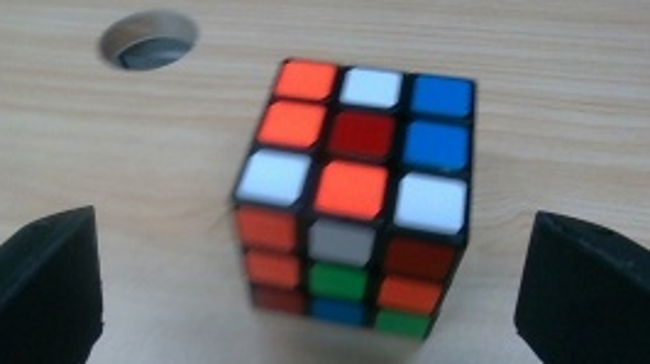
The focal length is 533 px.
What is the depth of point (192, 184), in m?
0.20
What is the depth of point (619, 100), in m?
0.21
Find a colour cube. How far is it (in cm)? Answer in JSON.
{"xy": [355, 198], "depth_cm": 12.7}
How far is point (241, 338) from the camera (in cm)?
16.6
